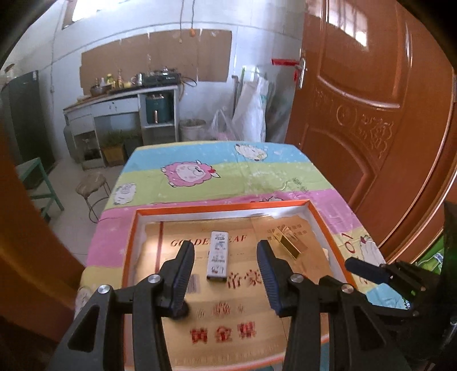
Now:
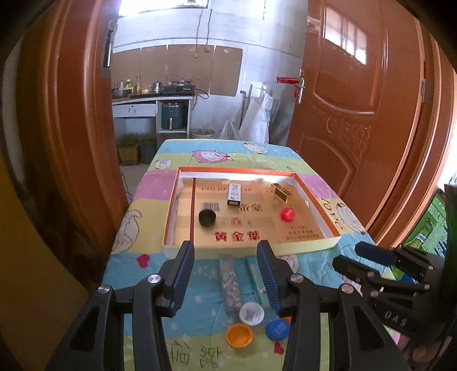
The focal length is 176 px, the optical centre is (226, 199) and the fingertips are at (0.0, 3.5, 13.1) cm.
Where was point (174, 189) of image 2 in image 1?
[129, 250]
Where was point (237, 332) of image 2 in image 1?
out of view
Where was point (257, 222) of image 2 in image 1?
[252, 306]
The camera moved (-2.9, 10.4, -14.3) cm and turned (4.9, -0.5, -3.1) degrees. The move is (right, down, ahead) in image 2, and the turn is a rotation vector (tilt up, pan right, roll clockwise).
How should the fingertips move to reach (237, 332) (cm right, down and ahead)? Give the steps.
Match in image 1: out of view, so can't triangulate
Estimated depth ≈ 15.8 cm
Right of the camera ≈ 1.2 cm
Down from the camera ≈ 15.1 cm
Offset = (right, down, depth) - fingertips = (1.2, 15.1, 15.8) - (0.0, 3.5, 13.1) = (1.2, 11.6, 2.7) cm
If I closed now, would that point be between the fingertips? no
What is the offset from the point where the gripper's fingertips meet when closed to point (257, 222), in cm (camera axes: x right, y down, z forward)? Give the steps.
Match in image 1: (252, 306)
Lens distortion: too large to triangulate
Estimated depth ≈ 31.3 cm
Right of the camera = (x - centre x) · depth / focal length = (257 - 226) · 31.3 / 176 = 5.5 cm
Down from the camera = (y - centre y) · depth / focal length = (222 - 199) · 31.3 / 176 = 4.1 cm
Offset = (right, down, depth) - fingertips = (5.5, 4.1, 31.3) - (0.0, 3.5, 13.1) = (5.5, 0.6, 18.2) cm
If I closed now, would that point be between the fingertips? no
